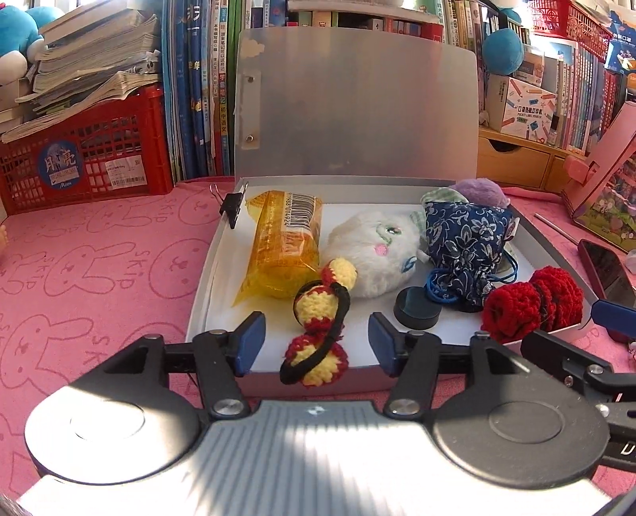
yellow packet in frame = YES
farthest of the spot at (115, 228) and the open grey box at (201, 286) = spot at (115, 228)
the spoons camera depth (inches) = No spoons visible
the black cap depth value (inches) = 7.6
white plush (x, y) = (374, 254)
